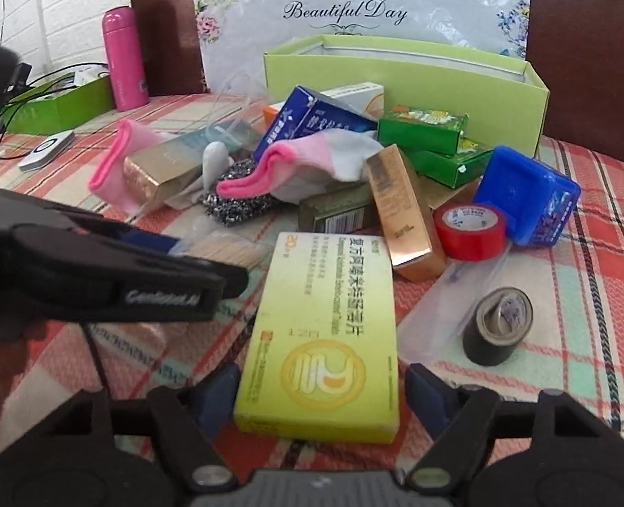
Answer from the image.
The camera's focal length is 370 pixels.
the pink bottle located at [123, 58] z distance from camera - 52.3 cm
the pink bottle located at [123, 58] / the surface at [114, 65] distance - 2.1 cm
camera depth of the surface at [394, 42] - 42.0 cm
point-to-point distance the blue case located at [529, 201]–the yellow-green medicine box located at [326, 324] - 16.0 cm
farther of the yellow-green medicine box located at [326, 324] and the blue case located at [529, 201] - the blue case
